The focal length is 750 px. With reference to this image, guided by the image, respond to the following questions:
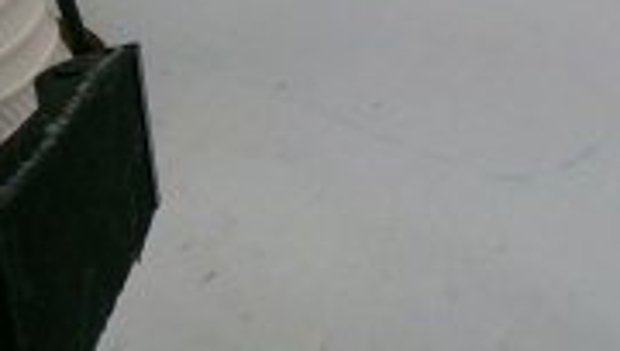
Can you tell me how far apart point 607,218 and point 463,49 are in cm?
9.4

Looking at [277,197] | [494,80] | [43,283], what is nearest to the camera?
[43,283]

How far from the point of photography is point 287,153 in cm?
25.3

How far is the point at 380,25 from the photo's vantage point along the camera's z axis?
0.984 ft

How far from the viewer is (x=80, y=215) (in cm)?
8.6

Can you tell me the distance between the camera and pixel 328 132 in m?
0.258

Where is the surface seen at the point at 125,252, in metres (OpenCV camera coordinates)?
(-0.024, 0.010, 0.100)

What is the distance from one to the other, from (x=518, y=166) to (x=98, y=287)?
0.566 feet

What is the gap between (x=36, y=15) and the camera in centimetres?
25.3

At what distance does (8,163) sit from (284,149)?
18.1 cm

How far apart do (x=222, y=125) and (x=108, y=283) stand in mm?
176

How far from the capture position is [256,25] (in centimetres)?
31.0

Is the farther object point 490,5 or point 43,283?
point 490,5

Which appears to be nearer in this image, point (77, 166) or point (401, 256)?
point (77, 166)

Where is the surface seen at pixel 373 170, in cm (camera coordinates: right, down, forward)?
(2.1, -0.2, 24.3)

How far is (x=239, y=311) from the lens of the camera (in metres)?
0.212

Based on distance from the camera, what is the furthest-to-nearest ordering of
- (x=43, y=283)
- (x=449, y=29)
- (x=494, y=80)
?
(x=449, y=29)
(x=494, y=80)
(x=43, y=283)

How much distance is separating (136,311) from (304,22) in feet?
0.473

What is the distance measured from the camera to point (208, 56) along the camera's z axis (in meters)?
0.298

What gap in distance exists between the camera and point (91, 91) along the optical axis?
9.0 centimetres

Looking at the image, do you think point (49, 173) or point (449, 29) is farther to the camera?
point (449, 29)

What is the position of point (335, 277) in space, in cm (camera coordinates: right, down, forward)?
(0.8, 2.9, 21.6)

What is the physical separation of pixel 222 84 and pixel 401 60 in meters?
0.069
